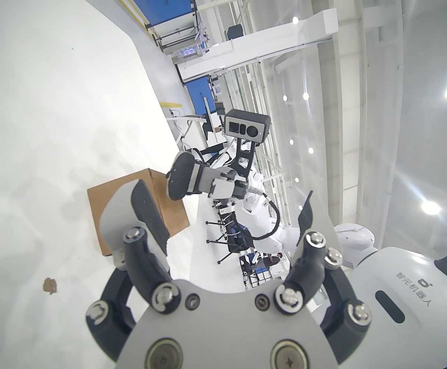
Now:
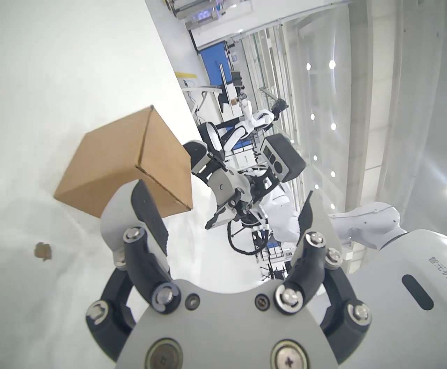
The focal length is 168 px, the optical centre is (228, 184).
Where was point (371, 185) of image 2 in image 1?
[350, 204]
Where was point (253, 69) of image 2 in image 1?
[235, 99]
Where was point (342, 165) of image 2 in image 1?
[322, 186]
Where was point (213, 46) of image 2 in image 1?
[198, 79]
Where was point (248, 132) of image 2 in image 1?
[231, 157]
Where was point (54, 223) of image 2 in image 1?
[59, 260]
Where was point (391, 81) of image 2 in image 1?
[359, 109]
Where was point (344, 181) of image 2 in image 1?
[325, 201]
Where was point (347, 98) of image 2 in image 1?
[321, 125]
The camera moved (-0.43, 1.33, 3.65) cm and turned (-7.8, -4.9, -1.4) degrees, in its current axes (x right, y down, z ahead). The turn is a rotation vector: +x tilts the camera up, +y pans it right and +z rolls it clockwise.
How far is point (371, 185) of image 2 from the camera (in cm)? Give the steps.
Match in image 1: (350, 204)
Lens distortion: too large to triangulate
Depth by eye ≈ 453.6 cm
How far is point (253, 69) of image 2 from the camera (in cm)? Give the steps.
Match in image 1: (235, 99)
Lens distortion: small
With the camera's turn undone = (235, 99) rotated by (7.8, 4.9, 1.4) degrees = (253, 67)
Shift in y = 67 - 69 = -2 px, too small to triangulate
Depth by eye ≈ 528.5 cm
